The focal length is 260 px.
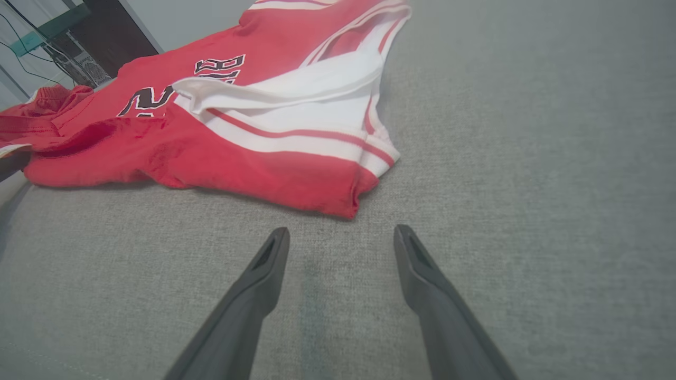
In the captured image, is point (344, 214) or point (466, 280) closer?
point (466, 280)

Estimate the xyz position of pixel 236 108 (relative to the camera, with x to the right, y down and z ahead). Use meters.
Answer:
(-0.059, -0.047, 0.154)

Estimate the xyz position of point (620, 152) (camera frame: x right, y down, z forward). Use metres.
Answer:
(0.109, -0.014, 0.095)

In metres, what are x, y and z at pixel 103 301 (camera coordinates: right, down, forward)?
(-0.133, 0.064, 0.143)

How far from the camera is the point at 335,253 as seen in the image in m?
0.109

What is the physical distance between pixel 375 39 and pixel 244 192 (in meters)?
0.145

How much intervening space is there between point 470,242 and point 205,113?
0.521ft

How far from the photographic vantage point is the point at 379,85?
159 millimetres

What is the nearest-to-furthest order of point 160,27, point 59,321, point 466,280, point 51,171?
point 466,280 → point 59,321 → point 51,171 → point 160,27

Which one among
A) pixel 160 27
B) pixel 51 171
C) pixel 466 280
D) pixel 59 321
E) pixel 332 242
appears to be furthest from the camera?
pixel 160 27

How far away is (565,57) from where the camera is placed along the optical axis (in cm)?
13.0

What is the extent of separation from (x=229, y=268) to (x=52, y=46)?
1405 mm

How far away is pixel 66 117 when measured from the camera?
335mm

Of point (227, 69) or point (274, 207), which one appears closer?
point (274, 207)

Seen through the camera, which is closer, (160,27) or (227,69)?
(227,69)

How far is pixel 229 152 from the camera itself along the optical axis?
14.4 centimetres

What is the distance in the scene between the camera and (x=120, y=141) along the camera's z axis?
0.210m

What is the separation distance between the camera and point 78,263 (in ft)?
0.538

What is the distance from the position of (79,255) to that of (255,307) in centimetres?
17.8

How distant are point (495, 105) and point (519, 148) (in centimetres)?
2.8

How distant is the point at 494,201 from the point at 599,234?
0.109ft

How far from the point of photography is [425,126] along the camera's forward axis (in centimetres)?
13.0

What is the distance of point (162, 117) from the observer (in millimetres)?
192
